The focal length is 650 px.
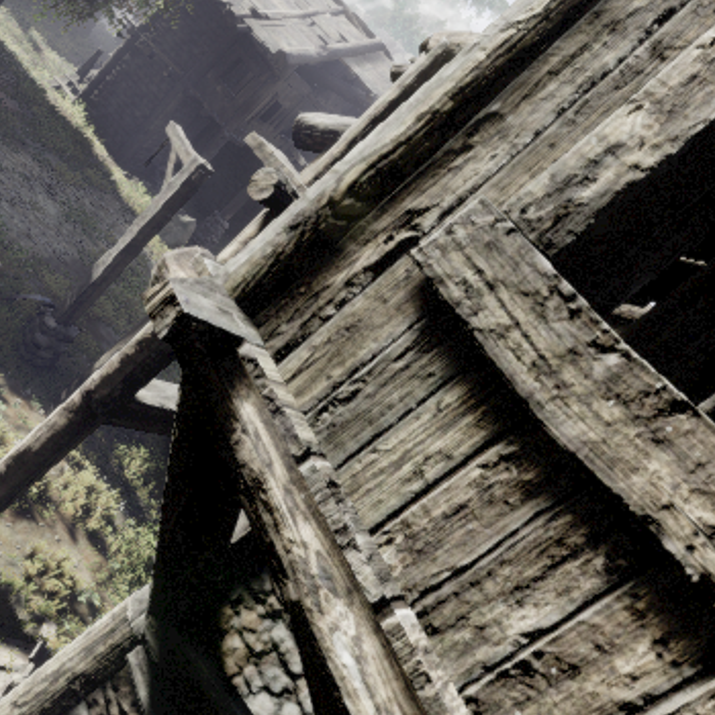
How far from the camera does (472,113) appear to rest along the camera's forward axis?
2262mm

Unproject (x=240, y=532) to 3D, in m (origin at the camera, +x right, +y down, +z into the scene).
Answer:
(-0.86, 1.23, 4.76)

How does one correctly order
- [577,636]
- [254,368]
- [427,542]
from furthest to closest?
[254,368]
[427,542]
[577,636]

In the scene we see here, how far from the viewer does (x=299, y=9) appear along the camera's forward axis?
23.3m

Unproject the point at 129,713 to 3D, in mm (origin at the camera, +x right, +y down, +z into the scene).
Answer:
(-1697, 2608, 4937)

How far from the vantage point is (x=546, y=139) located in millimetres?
2129

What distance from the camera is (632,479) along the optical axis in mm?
1709

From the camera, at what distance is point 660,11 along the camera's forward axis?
6.73 feet

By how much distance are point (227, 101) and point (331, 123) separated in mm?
14548

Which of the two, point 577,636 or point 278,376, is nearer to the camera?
point 577,636

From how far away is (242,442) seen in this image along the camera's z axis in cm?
225

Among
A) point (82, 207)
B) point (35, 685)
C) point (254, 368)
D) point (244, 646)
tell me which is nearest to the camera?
point (254, 368)

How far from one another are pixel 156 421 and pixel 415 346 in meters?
5.34

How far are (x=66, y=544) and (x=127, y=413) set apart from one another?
2972 millimetres

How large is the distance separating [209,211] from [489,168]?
2648 cm

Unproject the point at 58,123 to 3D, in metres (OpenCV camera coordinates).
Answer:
(-9.44, -7.42, 19.51)

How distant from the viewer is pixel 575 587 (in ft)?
5.82

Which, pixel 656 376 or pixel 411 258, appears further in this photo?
pixel 411 258

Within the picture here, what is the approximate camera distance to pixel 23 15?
2772 cm

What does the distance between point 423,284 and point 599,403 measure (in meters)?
0.69

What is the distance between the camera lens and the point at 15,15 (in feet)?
88.0

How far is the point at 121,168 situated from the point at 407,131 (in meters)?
22.4

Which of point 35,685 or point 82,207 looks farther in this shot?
point 82,207
